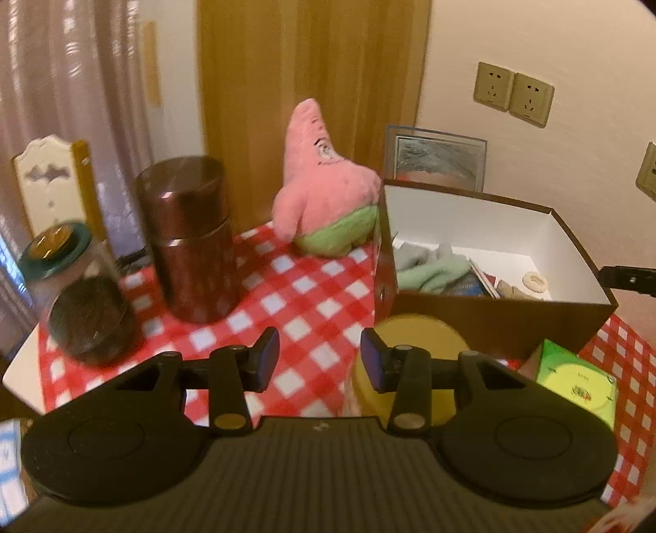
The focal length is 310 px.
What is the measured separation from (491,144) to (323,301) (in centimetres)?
48.2

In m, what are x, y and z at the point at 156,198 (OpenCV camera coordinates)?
(-0.162, -0.061, 0.269)

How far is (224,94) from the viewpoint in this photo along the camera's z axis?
0.376 metres

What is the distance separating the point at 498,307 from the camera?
0.903ft

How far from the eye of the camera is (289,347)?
1.183ft

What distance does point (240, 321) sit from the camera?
1.267 ft

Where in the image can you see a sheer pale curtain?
(70,99)

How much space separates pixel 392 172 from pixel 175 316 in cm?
44.3

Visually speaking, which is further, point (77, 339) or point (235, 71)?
point (235, 71)

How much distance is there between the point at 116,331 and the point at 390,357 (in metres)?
0.328

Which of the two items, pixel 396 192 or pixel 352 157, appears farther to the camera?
pixel 352 157

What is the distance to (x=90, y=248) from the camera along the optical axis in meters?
0.254

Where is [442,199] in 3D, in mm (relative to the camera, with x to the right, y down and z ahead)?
(201, -99, 467)

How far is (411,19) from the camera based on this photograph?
0.472m

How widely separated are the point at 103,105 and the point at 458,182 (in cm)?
118.7

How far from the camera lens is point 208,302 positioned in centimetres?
36.0

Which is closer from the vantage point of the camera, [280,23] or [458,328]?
[458,328]

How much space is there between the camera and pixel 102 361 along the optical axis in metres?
0.288
